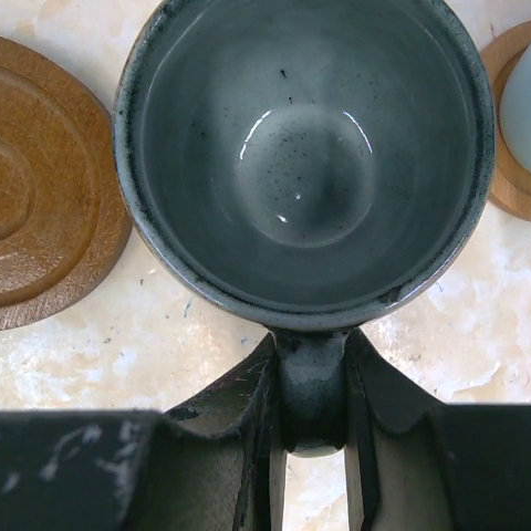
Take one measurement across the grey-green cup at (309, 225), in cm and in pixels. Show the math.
Real size ≈ 7.4 cm
Edge pixels: (136, 225), (474, 225)
Size in pixels = 474 - 136 = 338 px
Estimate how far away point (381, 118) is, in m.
0.13
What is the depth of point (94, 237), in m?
0.17
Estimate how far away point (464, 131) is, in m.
0.10
